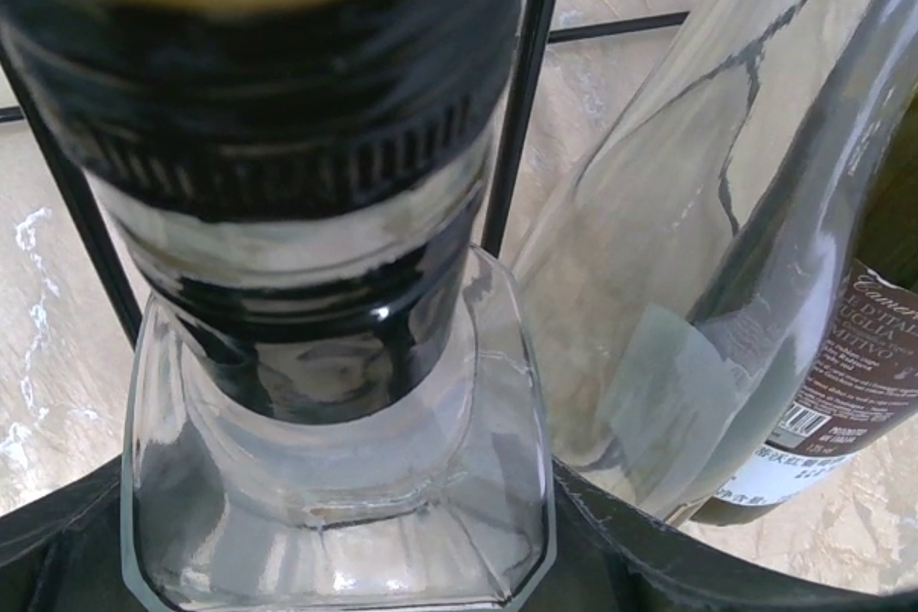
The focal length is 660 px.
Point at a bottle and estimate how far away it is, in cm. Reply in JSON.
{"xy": [681, 262], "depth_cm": 13.3}
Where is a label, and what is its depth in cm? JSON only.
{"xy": [905, 346], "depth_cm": 17.0}
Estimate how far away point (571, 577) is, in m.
0.089
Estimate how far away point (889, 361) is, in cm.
17.6
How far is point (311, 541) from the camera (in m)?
0.106
